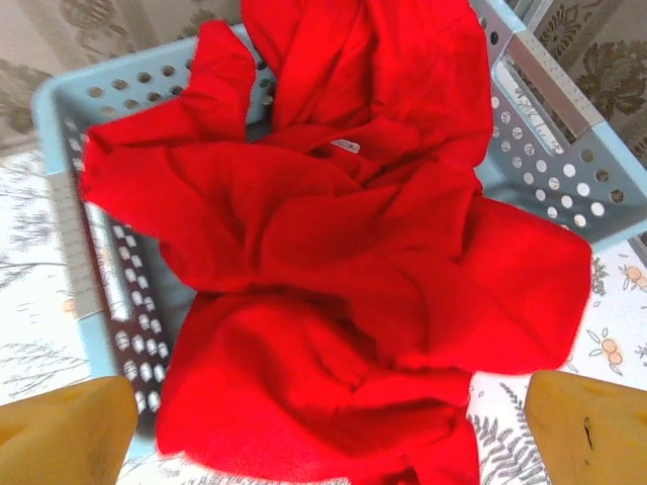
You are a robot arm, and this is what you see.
Could you estimate how far the shirt near 335,274 is from the camera? I need it in cm.
15.9 cm
Give the depth of the basket near 546,152 relative to the camera. I need it in cm.
26.0 cm
depth check: the surface at 438,324 beyond the small white tag near 344,147?
no
From where this photo was taken, how far away is the surface at 607,94? I need it in cm.
33.2 cm
How far away from the viewer does the surface at 39,191 sit? I need it in cm.
28.4 cm
How far away does the surface at 14,258 sit from the point where this was shot? I need it in cm.
26.5 cm
